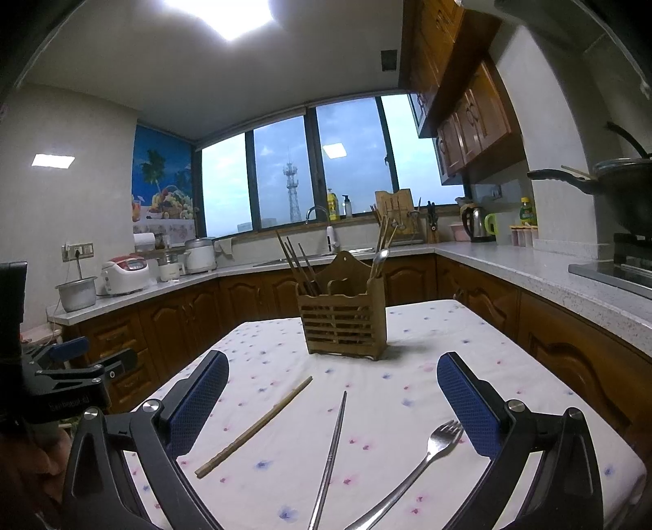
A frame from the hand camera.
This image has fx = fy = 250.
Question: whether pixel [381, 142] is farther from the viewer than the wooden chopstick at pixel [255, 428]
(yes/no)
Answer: yes

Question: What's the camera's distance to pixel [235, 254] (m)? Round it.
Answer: 2.1

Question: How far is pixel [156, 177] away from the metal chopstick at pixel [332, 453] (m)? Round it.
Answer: 2.4

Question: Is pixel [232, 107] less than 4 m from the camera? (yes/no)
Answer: yes

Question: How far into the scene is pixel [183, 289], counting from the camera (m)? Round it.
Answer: 1.3

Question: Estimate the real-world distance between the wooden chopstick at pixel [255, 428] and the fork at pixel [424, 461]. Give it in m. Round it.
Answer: 0.2

